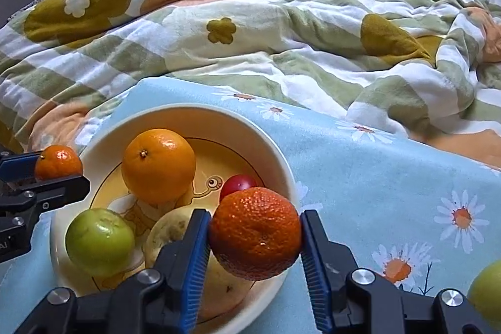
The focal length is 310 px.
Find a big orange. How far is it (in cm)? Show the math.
Pixel: (255, 228)
Edges: (208, 233), (301, 233)
Size in the image = 301 - 208 = 93 px
True size ≈ 3.4 cm
Distance from the camera = focal length * true size / size in the image = 310 * 3.4 / 93 = 11.3 cm
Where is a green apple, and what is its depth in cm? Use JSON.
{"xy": [98, 241], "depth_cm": 18.0}
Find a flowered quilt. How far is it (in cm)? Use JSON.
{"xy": [330, 22], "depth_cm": 59.3}
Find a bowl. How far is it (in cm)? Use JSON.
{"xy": [228, 145], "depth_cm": 25.8}
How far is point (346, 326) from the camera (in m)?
0.065
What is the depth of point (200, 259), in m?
0.098
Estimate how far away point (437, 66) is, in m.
0.468
